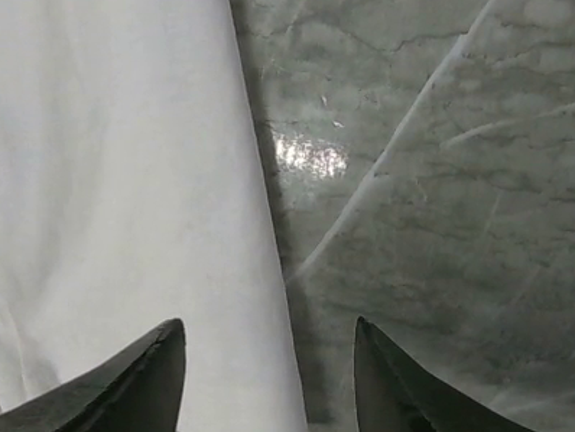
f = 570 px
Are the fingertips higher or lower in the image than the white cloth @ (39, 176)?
Lower
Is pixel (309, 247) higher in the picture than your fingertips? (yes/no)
Yes
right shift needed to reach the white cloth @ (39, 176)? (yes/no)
No
